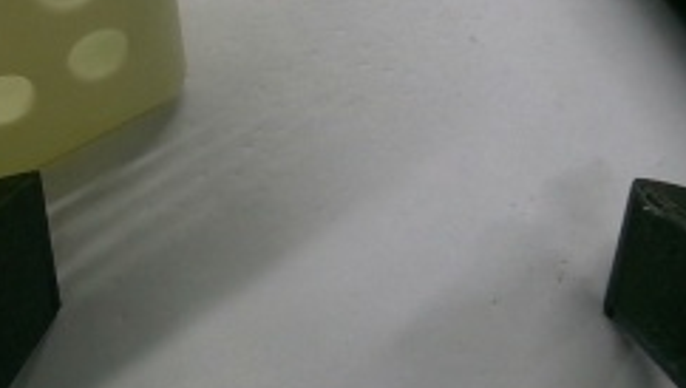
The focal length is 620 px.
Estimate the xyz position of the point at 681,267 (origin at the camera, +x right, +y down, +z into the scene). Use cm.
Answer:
(4.0, 0.9, 7.6)

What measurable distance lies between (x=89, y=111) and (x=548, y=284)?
80 millimetres

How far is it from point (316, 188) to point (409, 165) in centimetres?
1.7

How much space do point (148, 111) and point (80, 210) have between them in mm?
22

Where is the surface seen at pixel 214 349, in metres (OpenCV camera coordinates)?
(-0.020, 0.024, 0.092)

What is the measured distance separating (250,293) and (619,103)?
3.10 inches

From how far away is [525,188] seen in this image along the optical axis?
11.1 centimetres

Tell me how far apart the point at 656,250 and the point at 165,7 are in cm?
7.6

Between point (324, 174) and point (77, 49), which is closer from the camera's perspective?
point (77, 49)

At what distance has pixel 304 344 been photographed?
0.307 ft

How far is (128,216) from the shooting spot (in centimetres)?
10.0

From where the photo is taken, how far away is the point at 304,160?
0.11 metres

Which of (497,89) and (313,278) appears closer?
(313,278)

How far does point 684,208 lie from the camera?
0.08 meters

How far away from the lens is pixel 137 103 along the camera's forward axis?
0.344 ft

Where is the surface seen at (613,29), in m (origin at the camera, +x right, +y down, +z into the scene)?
(0.054, -0.033, 0.131)

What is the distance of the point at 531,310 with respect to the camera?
0.10m

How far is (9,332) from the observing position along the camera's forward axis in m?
0.07

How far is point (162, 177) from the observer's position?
10.4 centimetres

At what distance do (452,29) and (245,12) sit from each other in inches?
1.63
